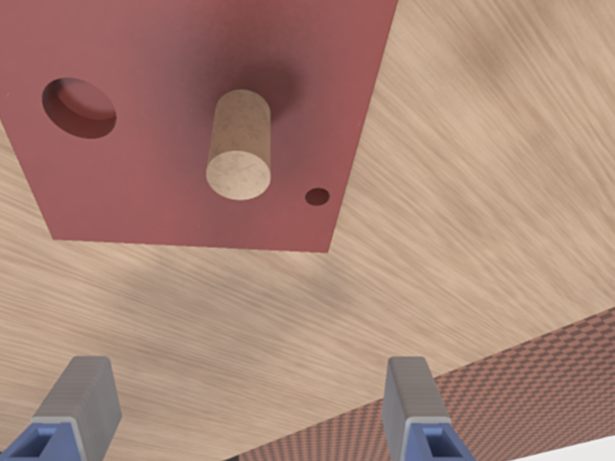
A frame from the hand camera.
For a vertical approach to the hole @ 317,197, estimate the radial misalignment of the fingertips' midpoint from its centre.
0.028 meters.
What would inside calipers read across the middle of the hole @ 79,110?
0.023 meters.
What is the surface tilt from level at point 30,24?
0 deg.
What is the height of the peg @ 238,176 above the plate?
0.032 meters.
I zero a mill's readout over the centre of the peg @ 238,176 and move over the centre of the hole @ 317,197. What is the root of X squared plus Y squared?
0.047 meters.
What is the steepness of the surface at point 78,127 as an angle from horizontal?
90 deg.
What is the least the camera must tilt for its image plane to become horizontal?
48 deg.
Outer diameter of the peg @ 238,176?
0.019 meters.
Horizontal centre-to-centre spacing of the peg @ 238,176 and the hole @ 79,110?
0.054 meters.
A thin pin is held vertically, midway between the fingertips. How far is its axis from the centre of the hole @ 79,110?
0.063 meters.
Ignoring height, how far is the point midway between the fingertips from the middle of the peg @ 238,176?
0.023 meters.
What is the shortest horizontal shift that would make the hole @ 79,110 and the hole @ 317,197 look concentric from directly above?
0.091 meters.
